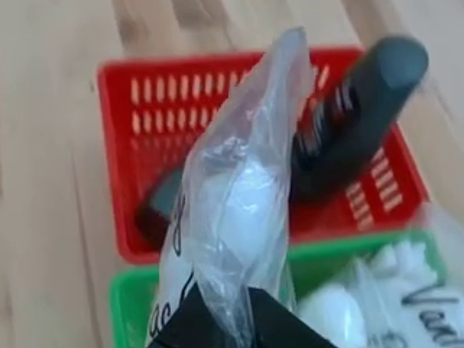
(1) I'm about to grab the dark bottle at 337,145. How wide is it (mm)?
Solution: Probably around 33 mm.
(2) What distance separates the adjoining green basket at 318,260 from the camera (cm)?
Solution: It's 21.5 cm away.
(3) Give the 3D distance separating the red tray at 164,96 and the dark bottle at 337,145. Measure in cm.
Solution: Straight line: 10.1 cm.
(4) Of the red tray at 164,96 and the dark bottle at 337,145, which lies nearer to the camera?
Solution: The dark bottle is the nearer one.
